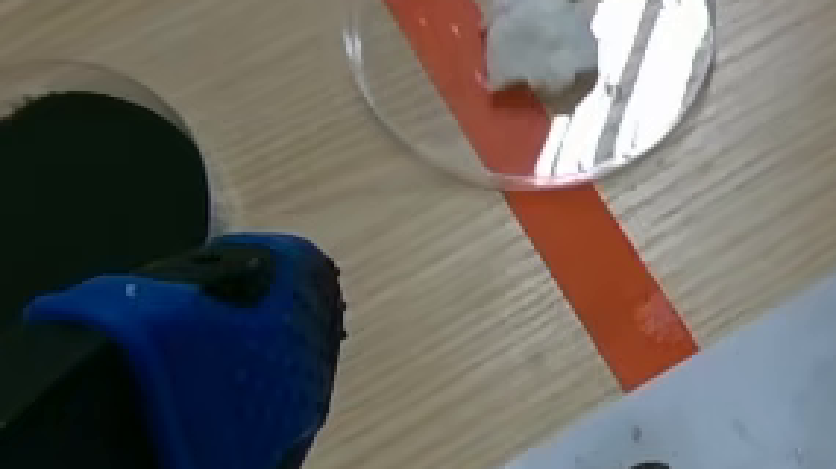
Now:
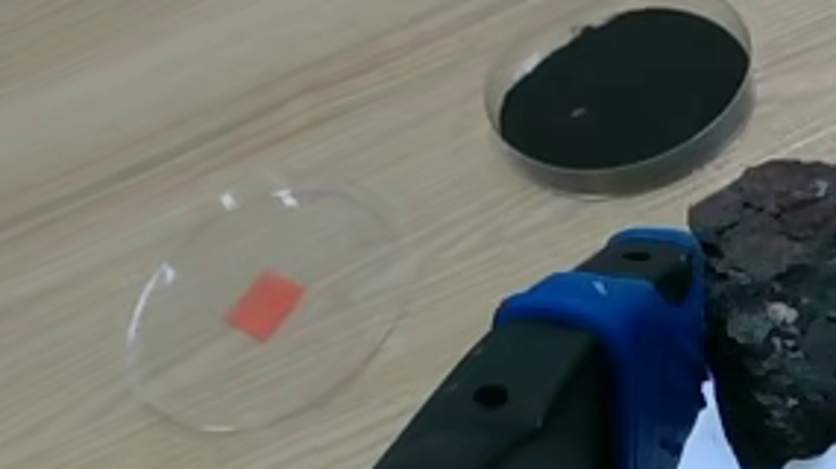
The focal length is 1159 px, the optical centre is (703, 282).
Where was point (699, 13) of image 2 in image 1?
[149, 107]
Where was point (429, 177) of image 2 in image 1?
out of view
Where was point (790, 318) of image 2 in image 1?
moved
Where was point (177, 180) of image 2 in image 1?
out of view
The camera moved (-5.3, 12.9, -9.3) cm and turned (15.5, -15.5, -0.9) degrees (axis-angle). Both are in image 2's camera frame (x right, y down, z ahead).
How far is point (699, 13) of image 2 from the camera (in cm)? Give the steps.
Same point in image 1: (149, 107)
Lens distortion: small
Corrected for the turn = (149, 107) rotated by (-15.5, 15.5, 0.9) degrees = (501, 420)
Shift in y = 420 - 13 = 407 px
Pixels from centre = 420 - 282 = 138 px
Depth = (focal length × move down - pixels from centre × move ahead) / shift = (1159 × 12.9 - 138 × (-9.3)) / 407 = (14951.1 - (-1283.4)) / 407 = 16234.5 / 407 = 39.9 cm
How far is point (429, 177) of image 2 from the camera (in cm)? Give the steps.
Same point in image 1: out of view, so can't triangulate
Depth ≈ 37.8 cm
